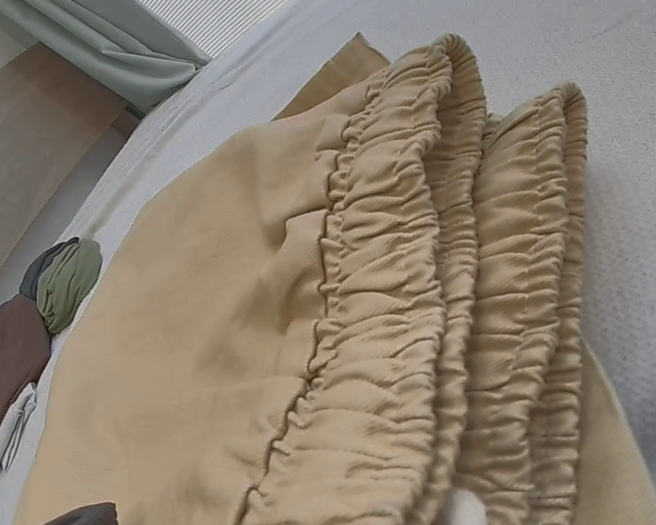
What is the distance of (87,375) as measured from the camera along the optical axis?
0.483ft

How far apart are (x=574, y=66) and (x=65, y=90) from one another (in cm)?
141.2

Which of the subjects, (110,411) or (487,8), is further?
(487,8)

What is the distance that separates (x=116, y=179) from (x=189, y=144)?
15.35 inches

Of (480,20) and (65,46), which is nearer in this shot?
(480,20)

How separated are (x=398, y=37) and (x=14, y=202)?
1071 millimetres

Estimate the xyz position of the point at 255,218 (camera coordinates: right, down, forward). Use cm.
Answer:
(-2.5, -1.6, 13.7)

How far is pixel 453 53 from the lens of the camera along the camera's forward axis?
104mm

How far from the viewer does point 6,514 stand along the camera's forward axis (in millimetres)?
209

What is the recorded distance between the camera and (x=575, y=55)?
12.2 centimetres

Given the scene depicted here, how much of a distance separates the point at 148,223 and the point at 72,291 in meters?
0.255

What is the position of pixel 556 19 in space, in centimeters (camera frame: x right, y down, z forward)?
(9.6, -10.3, 14.2)

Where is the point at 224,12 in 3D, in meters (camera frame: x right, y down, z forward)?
(-0.299, -0.775, 1.100)

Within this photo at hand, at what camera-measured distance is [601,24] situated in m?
0.123

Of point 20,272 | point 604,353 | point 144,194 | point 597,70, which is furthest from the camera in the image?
point 20,272

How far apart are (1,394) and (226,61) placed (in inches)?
28.37

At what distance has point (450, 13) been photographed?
0.211 metres

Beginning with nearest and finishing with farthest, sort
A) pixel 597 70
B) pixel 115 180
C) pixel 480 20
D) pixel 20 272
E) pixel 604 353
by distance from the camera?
pixel 604 353
pixel 597 70
pixel 480 20
pixel 115 180
pixel 20 272

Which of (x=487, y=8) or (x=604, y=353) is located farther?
(x=487, y=8)

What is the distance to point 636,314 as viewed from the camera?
0.066 meters

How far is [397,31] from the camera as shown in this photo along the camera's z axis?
24.4cm

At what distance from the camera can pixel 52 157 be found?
98.8 centimetres

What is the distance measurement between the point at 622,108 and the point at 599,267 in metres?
0.055
